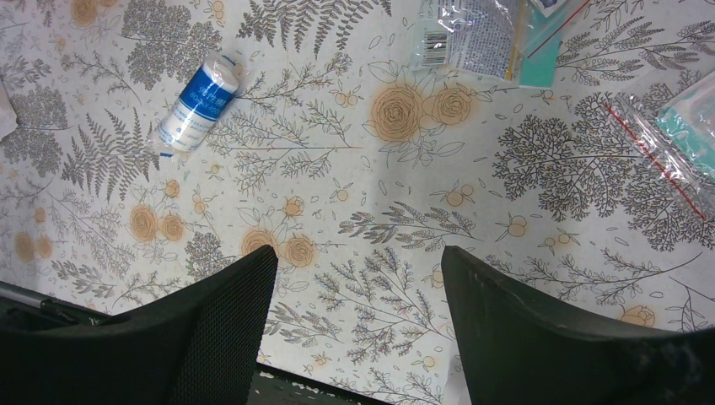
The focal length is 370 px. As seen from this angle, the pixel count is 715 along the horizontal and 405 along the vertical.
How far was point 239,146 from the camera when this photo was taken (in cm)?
33.0

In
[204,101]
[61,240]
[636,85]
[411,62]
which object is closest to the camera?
[636,85]

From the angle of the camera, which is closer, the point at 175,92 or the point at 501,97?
the point at 501,97

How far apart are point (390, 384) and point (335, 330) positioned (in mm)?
63

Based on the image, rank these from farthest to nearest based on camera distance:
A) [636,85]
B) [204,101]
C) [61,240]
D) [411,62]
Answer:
[61,240]
[204,101]
[411,62]
[636,85]

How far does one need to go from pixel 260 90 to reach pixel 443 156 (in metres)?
0.17

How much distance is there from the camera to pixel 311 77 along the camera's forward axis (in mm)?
299

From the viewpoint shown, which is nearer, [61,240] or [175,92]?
[175,92]

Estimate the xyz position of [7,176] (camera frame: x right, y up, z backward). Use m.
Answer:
(-0.449, 0.038, -0.457)

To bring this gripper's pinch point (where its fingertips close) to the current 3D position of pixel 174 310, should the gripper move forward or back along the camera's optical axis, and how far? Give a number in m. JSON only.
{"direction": "back", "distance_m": 0.068}

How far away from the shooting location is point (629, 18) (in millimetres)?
221

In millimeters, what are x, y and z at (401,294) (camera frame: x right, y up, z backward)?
(32, -69, -289)

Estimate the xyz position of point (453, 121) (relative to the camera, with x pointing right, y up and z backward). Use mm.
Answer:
(67, 61, -263)

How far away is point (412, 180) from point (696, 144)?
0.563ft

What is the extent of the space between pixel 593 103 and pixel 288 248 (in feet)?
0.83

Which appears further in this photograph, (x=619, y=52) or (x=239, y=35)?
(x=239, y=35)

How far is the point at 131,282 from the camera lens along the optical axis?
1.300 ft

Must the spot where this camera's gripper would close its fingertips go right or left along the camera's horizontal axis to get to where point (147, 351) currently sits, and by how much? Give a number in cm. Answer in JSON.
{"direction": "left", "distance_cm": 3.6}

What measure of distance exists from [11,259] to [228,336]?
563mm

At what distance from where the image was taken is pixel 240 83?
0.32 metres

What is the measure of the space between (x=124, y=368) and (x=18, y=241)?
57.2cm

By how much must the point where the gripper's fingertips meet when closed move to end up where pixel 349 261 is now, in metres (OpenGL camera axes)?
(-0.009, -0.027, -0.153)

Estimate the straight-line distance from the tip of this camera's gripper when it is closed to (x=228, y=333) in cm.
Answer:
6.4

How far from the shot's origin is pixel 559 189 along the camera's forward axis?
243 mm

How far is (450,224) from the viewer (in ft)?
0.89

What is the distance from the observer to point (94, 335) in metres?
0.05

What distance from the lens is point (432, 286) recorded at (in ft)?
0.92
